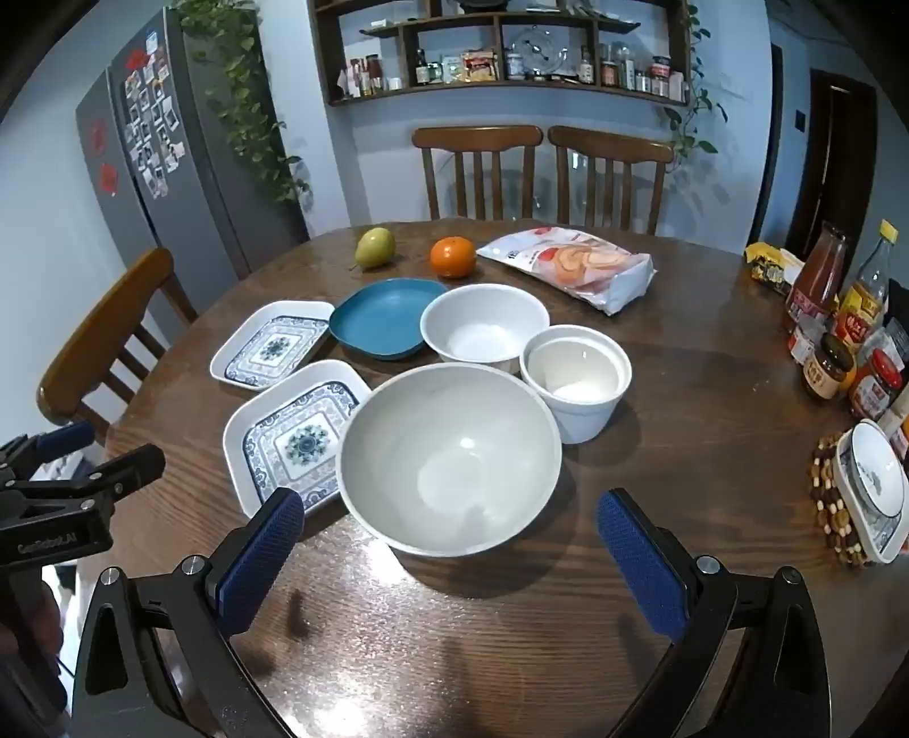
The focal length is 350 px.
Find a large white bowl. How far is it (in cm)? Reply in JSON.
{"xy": [449, 460], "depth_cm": 26.2}
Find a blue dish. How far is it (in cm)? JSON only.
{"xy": [376, 321], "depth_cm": 39.7}
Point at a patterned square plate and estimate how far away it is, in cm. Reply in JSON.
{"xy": [282, 439], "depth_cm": 29.5}
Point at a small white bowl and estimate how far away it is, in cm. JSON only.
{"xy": [478, 324], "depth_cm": 36.1}
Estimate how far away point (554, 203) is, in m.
1.19
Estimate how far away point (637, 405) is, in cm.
28.7
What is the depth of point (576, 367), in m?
0.28
